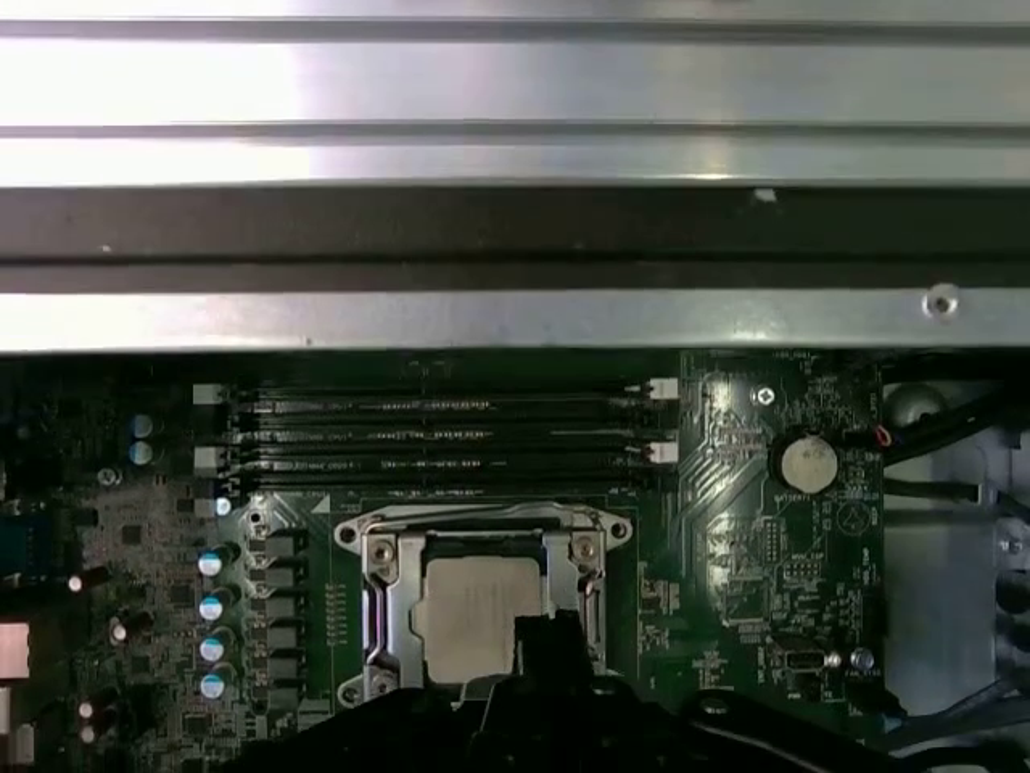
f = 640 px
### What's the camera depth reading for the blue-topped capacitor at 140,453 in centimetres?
21.1 centimetres.

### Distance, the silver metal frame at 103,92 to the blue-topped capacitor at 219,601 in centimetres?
19.5 centimetres.

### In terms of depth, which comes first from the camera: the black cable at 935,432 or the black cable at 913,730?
The black cable at 913,730.

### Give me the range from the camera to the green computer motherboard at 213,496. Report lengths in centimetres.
20.4 centimetres.

